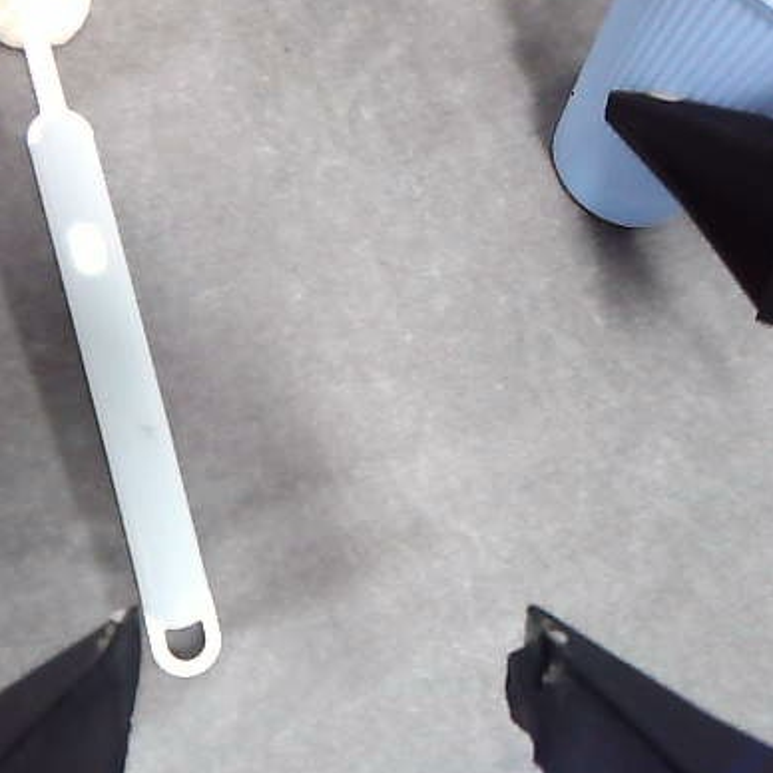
Prompt: side-to-side offset of the grey handle from fingertips
I need it in meters. Leave out the unit. Use signs: + is right.
Response: -0.059

Prompt: Is the arm lined up on the cup, give or take 0.05m?
Response: no

Prompt: Along the tool's pointing axis, how far past the tip is the grey handle, in meters? Leave out the unit.
Response: 0.126

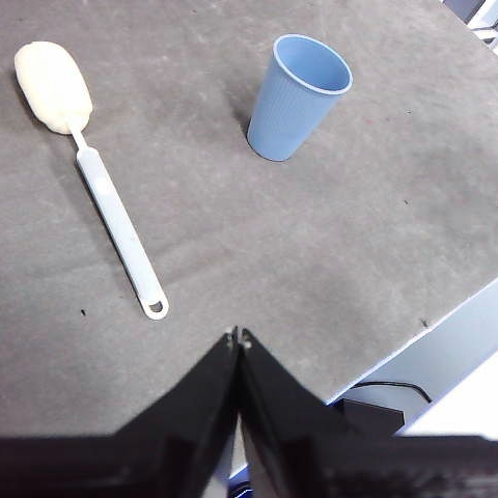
Prompt: side-to-side offset of the brush from fingertips
I need it in meters. Leave out the unit. Count right as positive.
Response: -0.110

Prompt: Is the arm lined up on the cup, give or take 0.03m?
Response: no

Prompt: Along the tool's pointing axis, how far past the tip is the cup, in meters? Leave out the unit.
Response: 0.347

